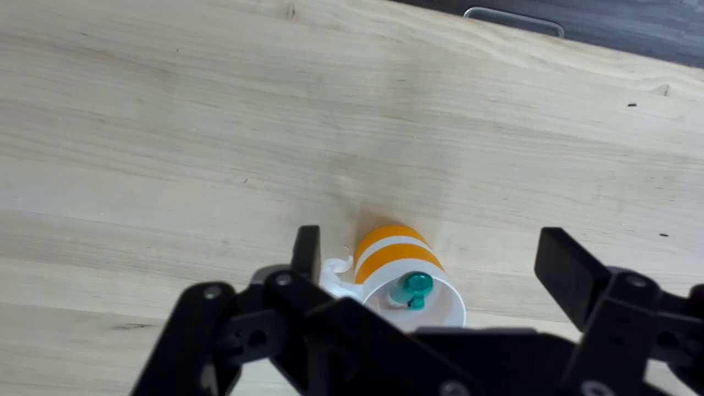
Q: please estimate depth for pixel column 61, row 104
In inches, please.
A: 11.0in
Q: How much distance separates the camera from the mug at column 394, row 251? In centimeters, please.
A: 29.5cm
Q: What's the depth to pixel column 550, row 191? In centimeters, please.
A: 33.0cm
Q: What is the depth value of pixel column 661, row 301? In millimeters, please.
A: 109mm
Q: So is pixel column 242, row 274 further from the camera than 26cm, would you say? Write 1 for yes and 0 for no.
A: 1
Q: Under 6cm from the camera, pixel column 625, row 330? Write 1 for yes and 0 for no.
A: 0
